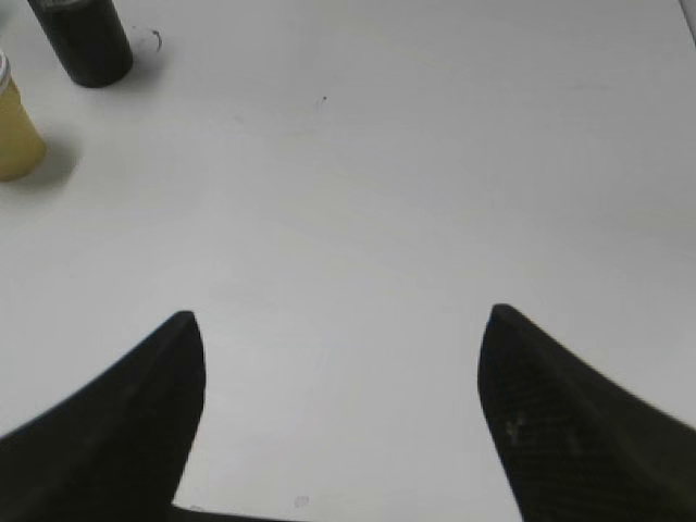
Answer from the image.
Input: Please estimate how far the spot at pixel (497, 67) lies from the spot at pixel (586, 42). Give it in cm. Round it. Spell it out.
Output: nine centimetres
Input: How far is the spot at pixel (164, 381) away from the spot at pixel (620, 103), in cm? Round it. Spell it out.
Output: forty-six centimetres
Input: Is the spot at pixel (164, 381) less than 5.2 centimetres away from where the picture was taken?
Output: no
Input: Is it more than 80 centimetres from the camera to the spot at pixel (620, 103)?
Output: no
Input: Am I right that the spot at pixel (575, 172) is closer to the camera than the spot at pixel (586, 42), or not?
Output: yes
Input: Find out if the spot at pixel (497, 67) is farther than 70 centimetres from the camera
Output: no
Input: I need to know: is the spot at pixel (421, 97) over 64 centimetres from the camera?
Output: no
